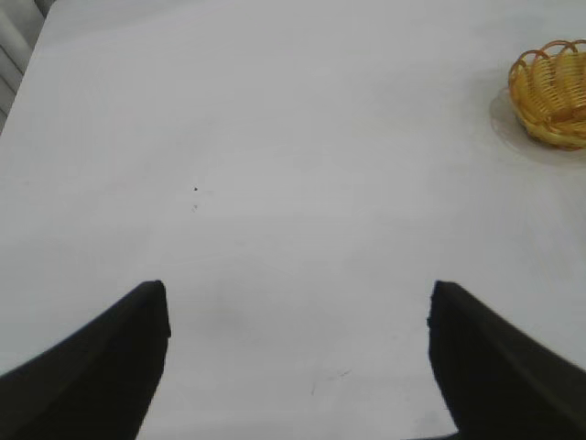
From the viewpoint, the spot at pixel (191,63) is farther than the spot at pixel (566,220) by approximately 133 mm.
From the camera's viewpoint, the farther of the spot at pixel (374,215) and the spot at pixel (64,56) is the spot at pixel (64,56).
The distance of the spot at pixel (191,63) from the spot at pixel (64,56) is about 149 mm.
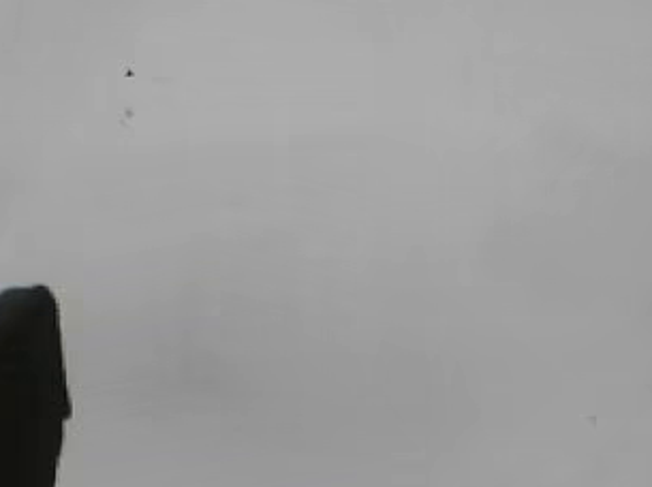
The distance of the spot at pixel (317,336) from the spot at pixel (302,105) is about 93 mm.
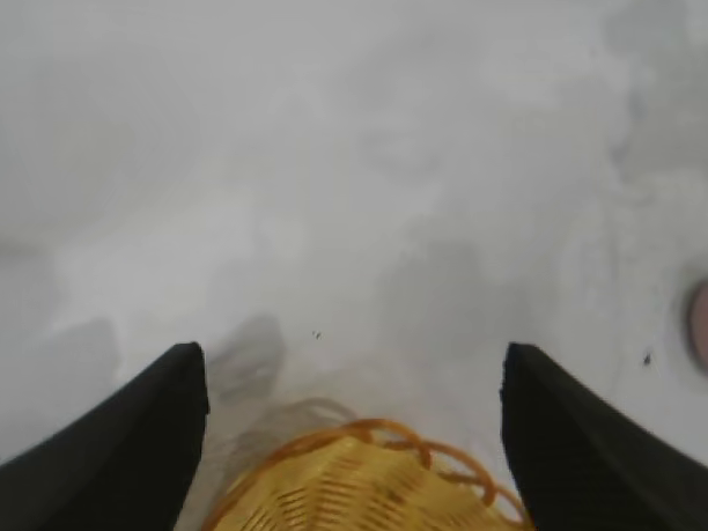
The distance of the spot at pixel (175,119) from the spot at pixel (382,303) is about 120 mm.
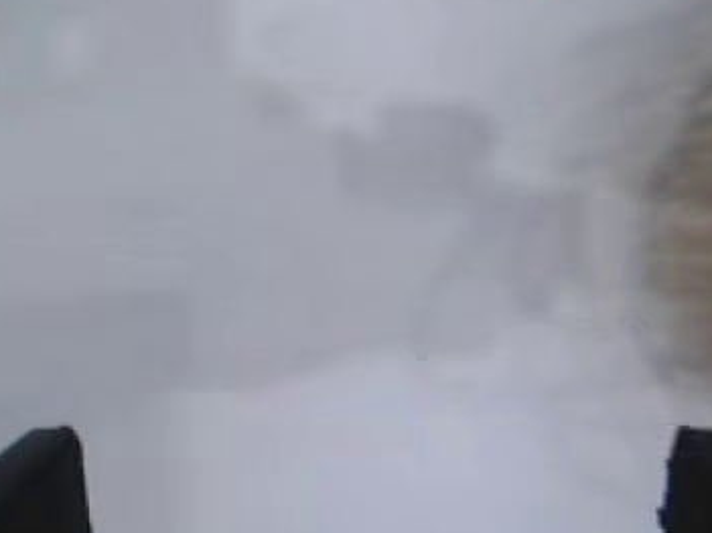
The distance of the spot at pixel (114,426) from the spot at pixel (220,379) is about 26 mm.
